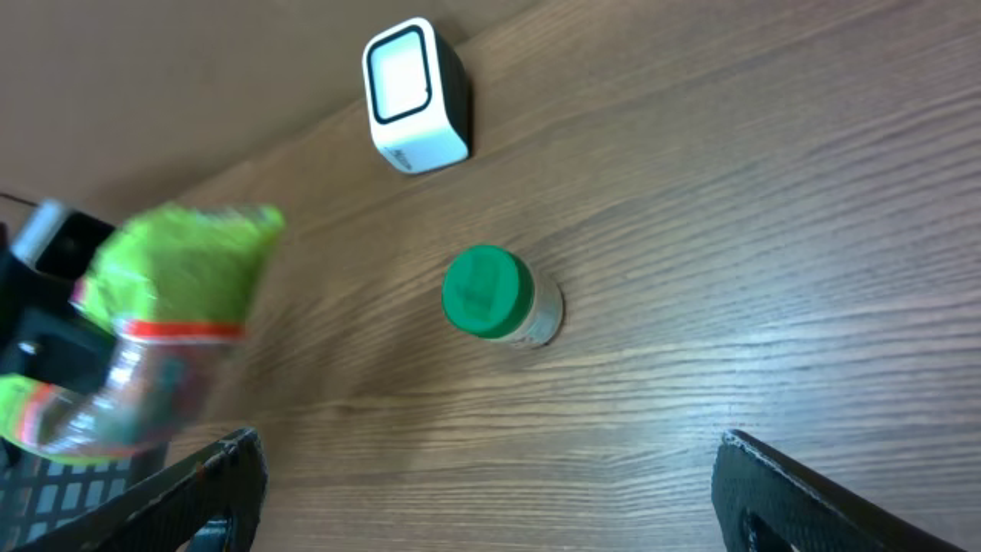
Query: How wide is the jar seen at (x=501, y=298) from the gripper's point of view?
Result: 6.0 centimetres
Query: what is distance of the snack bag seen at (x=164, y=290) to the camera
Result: 23.7 centimetres
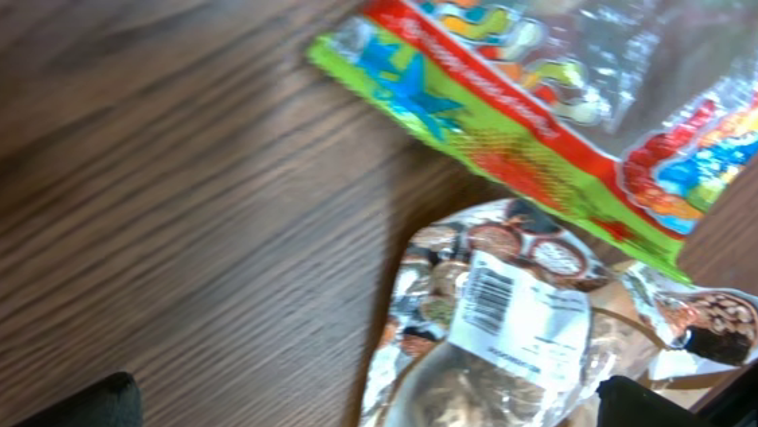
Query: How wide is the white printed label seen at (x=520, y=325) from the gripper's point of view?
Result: 4.8 centimetres
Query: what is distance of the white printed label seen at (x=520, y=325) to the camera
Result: 15.9 centimetres
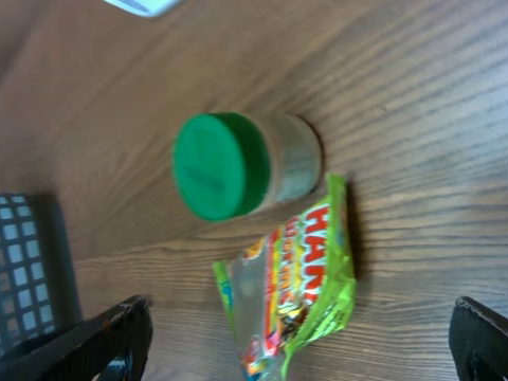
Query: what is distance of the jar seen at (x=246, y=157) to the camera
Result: 19.1 centimetres
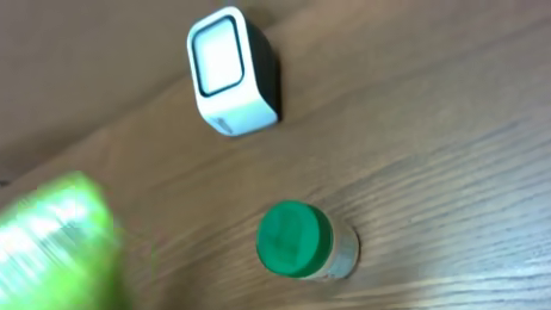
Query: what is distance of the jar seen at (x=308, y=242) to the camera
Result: 31.9 centimetres
